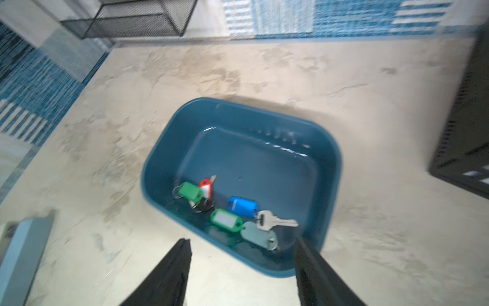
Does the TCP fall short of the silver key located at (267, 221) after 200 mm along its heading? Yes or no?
No.

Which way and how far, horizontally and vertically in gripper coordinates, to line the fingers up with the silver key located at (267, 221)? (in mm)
It's 35 mm to the right and 98 mm down.

